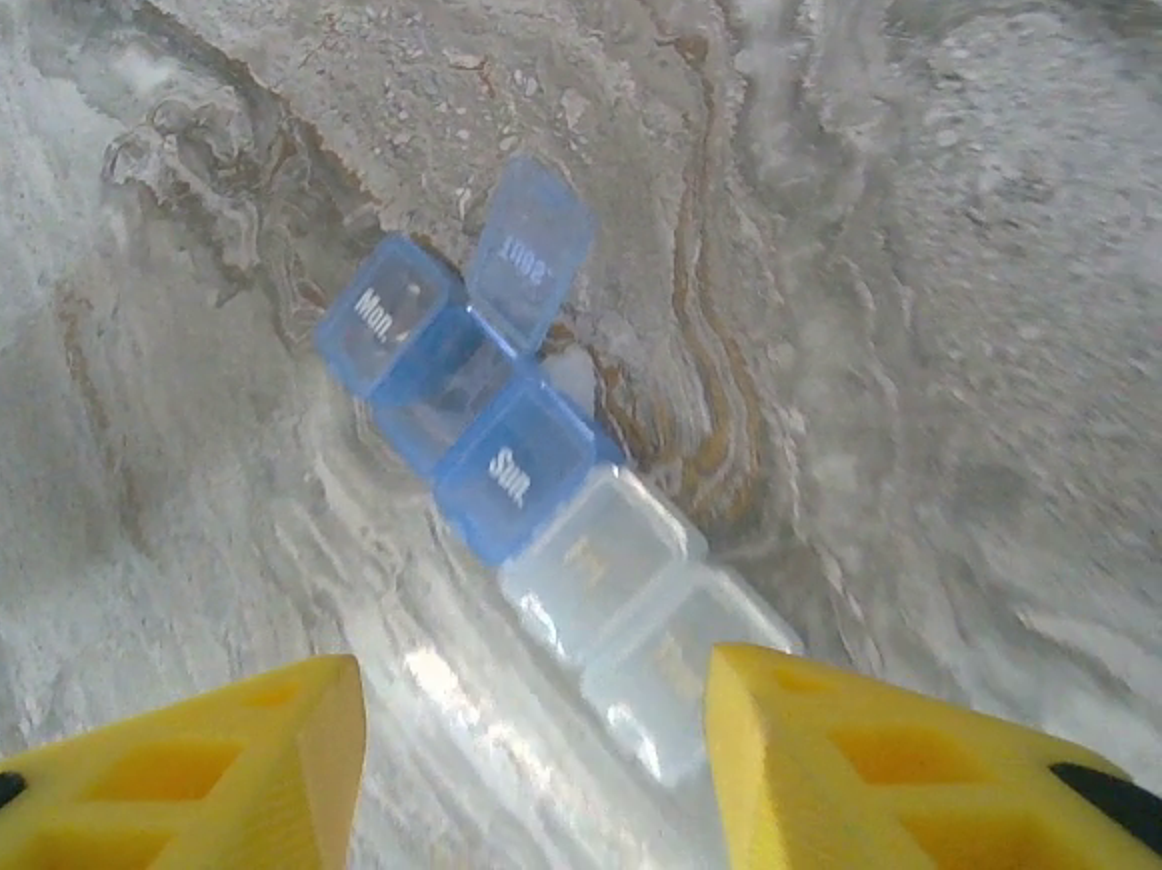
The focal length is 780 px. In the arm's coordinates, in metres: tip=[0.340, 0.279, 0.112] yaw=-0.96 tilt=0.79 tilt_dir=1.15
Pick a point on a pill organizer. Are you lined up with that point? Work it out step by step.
Pill organizer: pixel (605, 579)
Going straight down, the gripper lands at: (698, 631)
Gap right in the image ≈ -0.020 m
Gap up in the image ≈ 0.010 m
Image right, in the arm's axes = (cos(yaw), sin(yaw)) = (cos(-0.96), sin(-0.96)) = (0.574, -0.819)
Image up, in the arm's axes = (-sin(yaw), cos(yaw)) = (0.819, 0.574)
Move = gap right × image right + gap up × image up = -0.020 × (0.574, -0.819) + 0.010 × (0.819, 0.574) = (-0.003, 0.022) m
New position = tip + move = (0.340, 0.279) + (-0.003, 0.022) = (0.337, 0.301) m
Distance to move = √((-0.003)² + 0.022²) = 0.022 m
Lined up (within 0.02 m)? 0.022 ≥ 0.02, so no
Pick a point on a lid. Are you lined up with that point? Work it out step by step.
Lid: pixel (537, 235)
Going straight down, the gripper lands at: (698, 631)
Gap right in the image ≈ -0.038 m
Gap up in the image ≈ 0.095 m
Image right, in the arm's axes = (cos(yaw), sin(yaw)) = (cos(-0.96), sin(-0.96)) = (0.574, -0.819)
Image up, in the arm's axes = (-sin(yaw), cos(yaw)) = (0.819, 0.574)
Move = gap right × image right + gap up × image up = -0.038 × (0.574, -0.819) + 0.095 × (0.819, 0.574) = (0.056, 0.086) m
New position = tip + move = (0.340, 0.279) + (0.056, 0.086) = (0.396, 0.365) m
Distance to move = √(0.056² + 0.086²) = 0.103 m
Lined up (within 0.02 m)? 0.103 ≥ 0.02, so no
